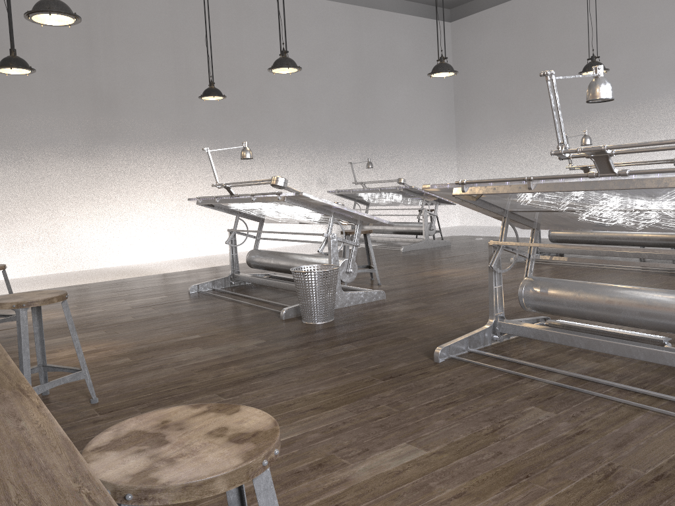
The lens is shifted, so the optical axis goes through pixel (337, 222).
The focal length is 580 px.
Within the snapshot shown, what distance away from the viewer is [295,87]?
10182 millimetres

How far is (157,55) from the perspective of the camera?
8735mm

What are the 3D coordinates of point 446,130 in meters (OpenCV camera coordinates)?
(2.33, -1.96, 12.45)

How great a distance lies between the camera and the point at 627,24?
950cm

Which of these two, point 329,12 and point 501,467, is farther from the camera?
point 329,12

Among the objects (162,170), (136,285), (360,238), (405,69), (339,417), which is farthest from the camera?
(405,69)

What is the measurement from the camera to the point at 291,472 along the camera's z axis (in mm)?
1898

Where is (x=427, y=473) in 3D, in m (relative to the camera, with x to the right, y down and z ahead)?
(0.28, 0.79, 1.84)

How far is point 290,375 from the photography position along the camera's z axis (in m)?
2.91

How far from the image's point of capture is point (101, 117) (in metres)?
8.26

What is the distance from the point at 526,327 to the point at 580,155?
1.12 m

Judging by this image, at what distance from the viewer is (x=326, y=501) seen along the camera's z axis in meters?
1.71

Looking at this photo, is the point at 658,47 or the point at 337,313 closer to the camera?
the point at 337,313

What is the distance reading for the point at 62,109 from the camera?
797 cm

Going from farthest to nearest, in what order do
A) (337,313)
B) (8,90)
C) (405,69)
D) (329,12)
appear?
(405,69)
(329,12)
(8,90)
(337,313)

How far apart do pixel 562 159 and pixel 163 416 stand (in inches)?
75.0

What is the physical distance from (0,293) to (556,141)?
9101 mm

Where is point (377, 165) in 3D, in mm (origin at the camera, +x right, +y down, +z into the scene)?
(773, -1101, 11311)

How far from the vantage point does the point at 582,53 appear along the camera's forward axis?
10.2 m

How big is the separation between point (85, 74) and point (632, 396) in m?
7.94

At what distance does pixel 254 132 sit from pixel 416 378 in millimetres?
7514

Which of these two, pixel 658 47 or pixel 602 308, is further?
pixel 658 47

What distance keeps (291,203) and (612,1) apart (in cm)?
806
